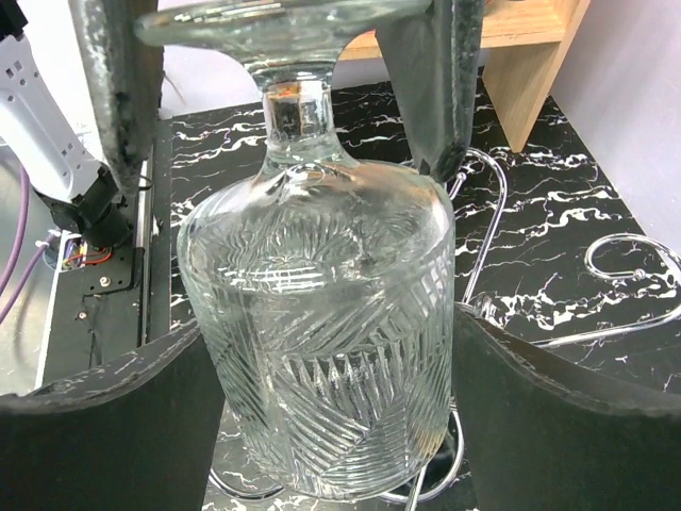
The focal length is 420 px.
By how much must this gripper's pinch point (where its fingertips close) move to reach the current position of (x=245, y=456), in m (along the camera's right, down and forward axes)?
(-0.114, 0.209, 0.334)

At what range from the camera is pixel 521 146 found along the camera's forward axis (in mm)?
699

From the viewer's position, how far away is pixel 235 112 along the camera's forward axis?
2.560 feet

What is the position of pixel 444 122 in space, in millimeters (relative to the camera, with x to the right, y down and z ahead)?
(19, -26, 79)

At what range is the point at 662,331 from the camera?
1.779 feet

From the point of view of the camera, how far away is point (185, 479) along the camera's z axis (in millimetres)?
98

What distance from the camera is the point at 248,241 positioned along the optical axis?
88 millimetres

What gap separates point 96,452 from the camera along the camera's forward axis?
0.209 ft

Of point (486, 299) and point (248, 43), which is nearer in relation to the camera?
point (248, 43)

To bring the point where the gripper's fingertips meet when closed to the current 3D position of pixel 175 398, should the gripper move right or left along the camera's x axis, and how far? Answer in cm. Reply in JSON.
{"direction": "left", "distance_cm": 3.6}

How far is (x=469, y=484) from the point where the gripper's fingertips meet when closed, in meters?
0.41

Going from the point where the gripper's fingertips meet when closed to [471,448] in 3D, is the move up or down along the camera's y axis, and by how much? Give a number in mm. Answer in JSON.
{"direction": "down", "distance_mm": 33}

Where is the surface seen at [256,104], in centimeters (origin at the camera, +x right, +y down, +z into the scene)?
(-16.7, -29.5, 78.9)

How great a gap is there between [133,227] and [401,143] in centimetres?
46.1

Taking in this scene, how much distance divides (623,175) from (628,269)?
0.514 ft

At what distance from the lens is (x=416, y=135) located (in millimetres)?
92

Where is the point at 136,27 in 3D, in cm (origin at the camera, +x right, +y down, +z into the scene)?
(-3.5, -4.0, 7.0)

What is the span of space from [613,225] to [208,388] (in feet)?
2.25

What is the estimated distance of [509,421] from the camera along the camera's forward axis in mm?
89

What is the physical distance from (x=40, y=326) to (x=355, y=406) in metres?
0.64

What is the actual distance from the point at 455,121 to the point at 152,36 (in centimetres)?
5.6

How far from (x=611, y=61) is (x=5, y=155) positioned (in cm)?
102.3

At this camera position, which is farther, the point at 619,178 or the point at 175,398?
the point at 619,178

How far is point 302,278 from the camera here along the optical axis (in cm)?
8.1

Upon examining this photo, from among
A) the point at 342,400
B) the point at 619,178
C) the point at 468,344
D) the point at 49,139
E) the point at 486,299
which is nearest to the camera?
the point at 342,400

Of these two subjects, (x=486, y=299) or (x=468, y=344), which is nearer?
(x=468, y=344)

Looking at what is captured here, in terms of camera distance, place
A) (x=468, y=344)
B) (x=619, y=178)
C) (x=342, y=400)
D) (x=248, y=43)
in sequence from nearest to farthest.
1. (x=248, y=43)
2. (x=342, y=400)
3. (x=468, y=344)
4. (x=619, y=178)
